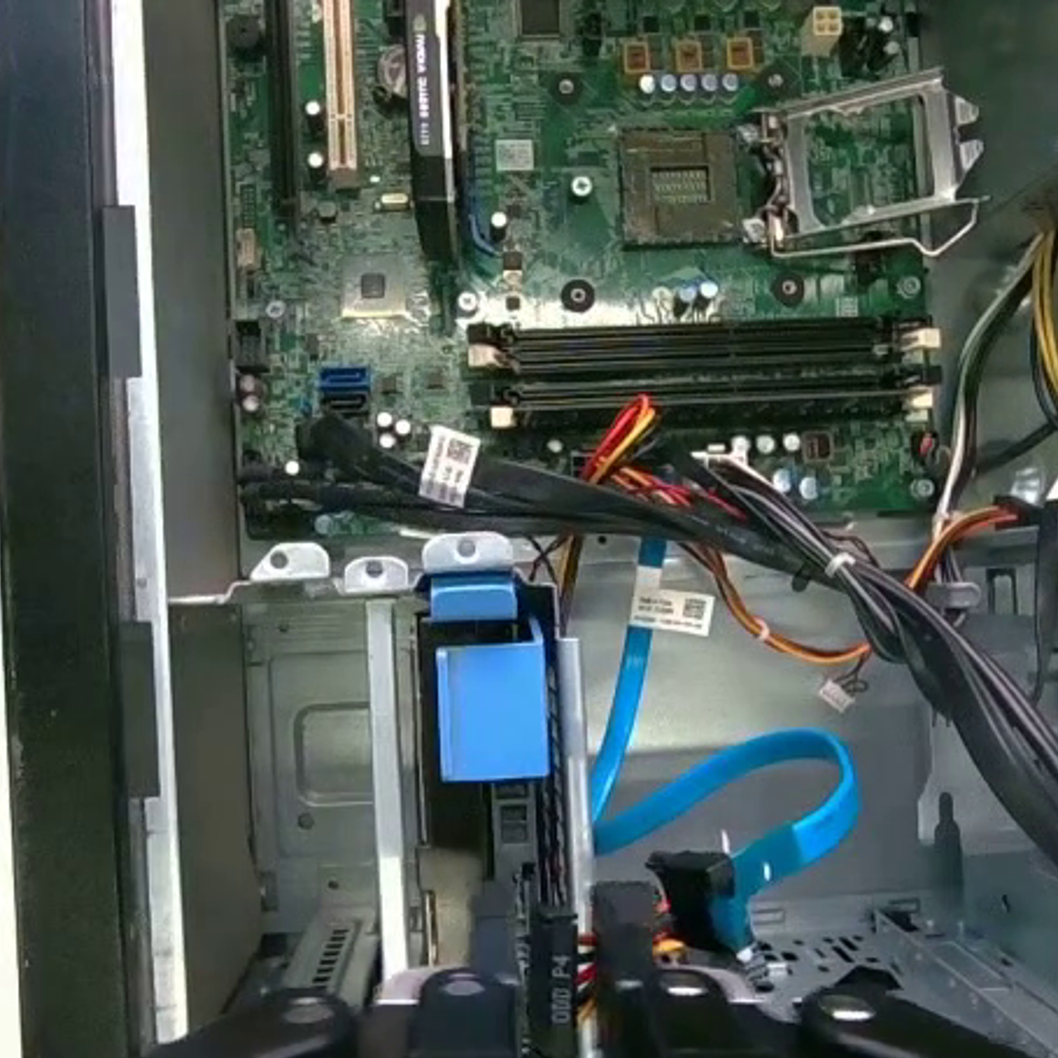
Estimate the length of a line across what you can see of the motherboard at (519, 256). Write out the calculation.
Physical size ≈ 24.2 cm
Opposite edges: (231, 256), (924, 256)
Apparent size = 924 - 231 = 693 px
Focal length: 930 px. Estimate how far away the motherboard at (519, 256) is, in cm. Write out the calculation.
Depth = focal length · physical size / apparent size = 930 · 24.2 / 693 = 32.5 cm
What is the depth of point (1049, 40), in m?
0.264
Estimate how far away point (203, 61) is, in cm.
29.5
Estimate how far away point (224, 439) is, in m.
0.307
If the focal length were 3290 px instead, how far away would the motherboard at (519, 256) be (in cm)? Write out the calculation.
Depth = focal length · physical size / apparent size = 3290 · 24.2 / 693 = 114.9 cm
